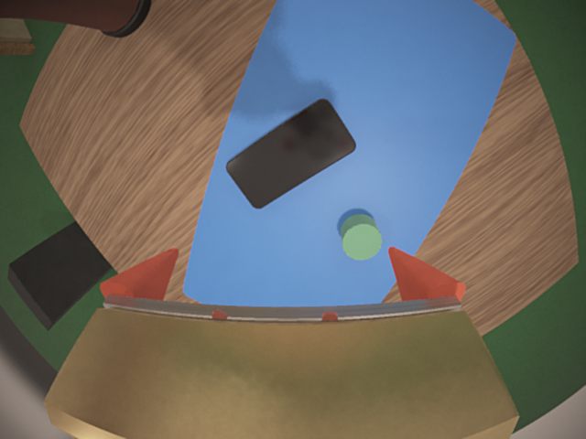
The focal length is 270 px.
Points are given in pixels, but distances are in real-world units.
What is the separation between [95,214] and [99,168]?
88mm

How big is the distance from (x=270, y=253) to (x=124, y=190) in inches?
9.89

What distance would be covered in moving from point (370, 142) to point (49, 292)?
1.36 m

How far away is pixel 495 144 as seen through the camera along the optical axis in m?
0.28

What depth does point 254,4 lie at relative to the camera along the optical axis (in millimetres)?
251

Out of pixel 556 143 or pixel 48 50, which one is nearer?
pixel 556 143

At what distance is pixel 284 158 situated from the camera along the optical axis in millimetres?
314

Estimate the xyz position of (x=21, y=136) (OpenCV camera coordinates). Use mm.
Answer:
(-1759, -537, 1060)

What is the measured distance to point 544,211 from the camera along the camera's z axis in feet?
0.99

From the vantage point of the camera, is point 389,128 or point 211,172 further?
point 211,172

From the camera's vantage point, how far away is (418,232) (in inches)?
13.37

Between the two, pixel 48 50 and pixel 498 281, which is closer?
pixel 498 281

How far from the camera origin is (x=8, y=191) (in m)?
1.24

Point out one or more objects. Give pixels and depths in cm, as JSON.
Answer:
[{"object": "phone", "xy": [291, 154], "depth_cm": 31.1}, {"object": "cylinder", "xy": [361, 237], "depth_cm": 31.6}]

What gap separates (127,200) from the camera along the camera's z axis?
37.2 cm

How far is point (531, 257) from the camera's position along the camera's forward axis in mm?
334

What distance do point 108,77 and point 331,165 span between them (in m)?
0.35

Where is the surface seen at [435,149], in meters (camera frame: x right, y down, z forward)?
(0.176, -0.086, 0.295)
